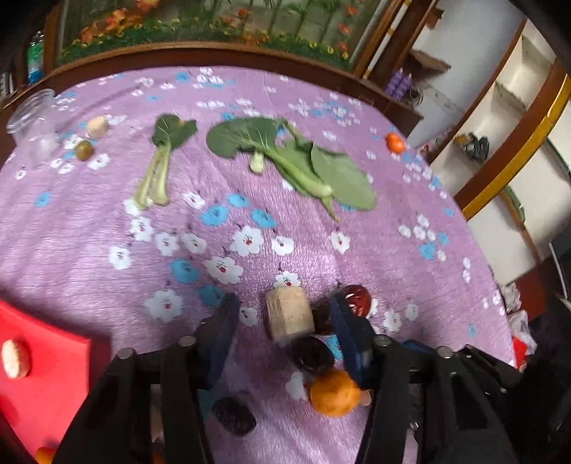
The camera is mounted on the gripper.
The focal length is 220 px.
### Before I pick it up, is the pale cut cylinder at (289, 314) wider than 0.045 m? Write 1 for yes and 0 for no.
0

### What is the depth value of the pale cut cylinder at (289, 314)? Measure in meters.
about 0.125 m

